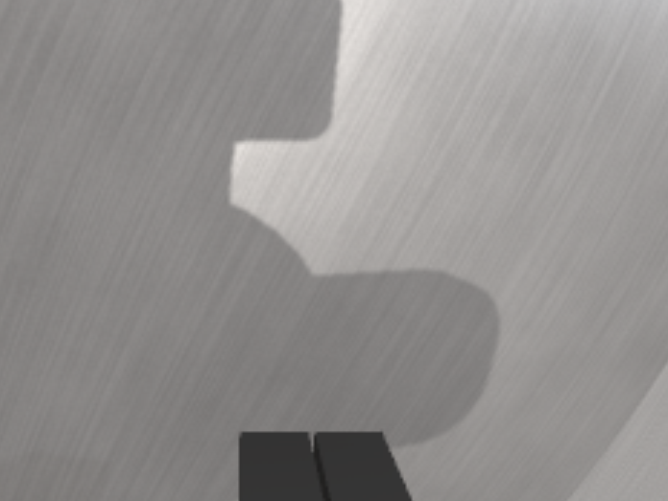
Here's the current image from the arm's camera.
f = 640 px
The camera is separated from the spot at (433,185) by 12 centimeters.
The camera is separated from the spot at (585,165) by 13 centimeters.
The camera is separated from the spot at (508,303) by 14 centimeters.
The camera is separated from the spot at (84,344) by 11 centimeters.
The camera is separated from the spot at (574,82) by 12 centimeters.
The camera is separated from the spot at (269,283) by 12 centimeters.
